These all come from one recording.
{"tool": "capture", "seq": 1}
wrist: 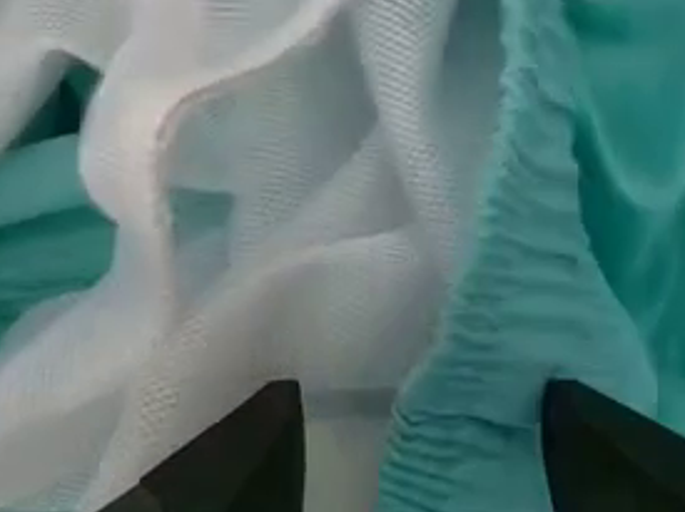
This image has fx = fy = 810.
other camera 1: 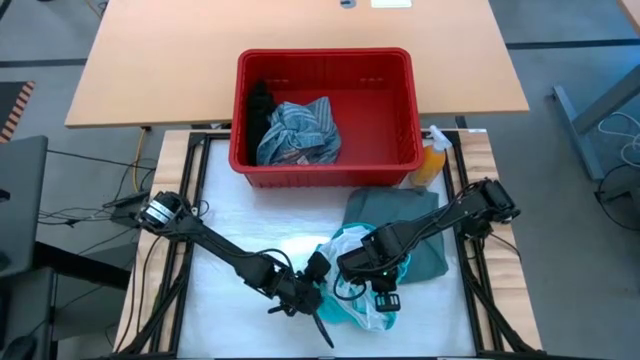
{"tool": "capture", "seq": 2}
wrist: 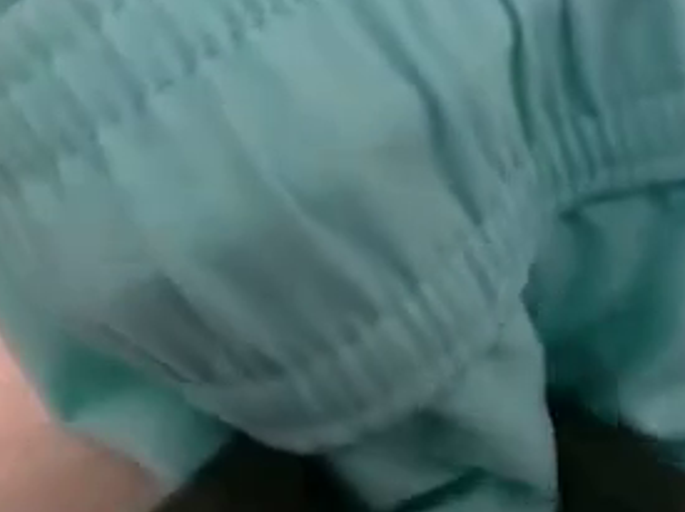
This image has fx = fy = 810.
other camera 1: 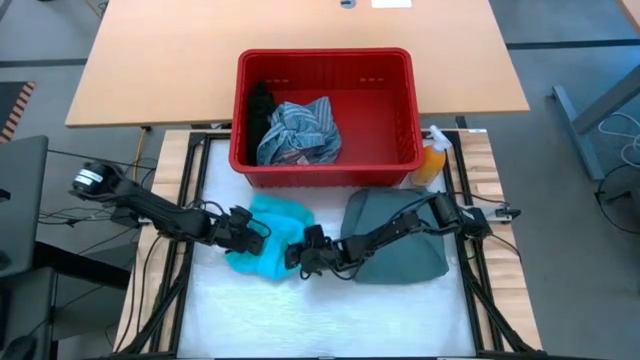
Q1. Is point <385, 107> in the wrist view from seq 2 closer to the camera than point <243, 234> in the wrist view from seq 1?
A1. yes

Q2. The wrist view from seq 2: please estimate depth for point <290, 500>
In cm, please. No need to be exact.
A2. 7

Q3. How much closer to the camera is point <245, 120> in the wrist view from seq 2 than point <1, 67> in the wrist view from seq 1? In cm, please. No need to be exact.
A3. 4

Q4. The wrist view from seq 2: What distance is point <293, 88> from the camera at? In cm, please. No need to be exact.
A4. 9

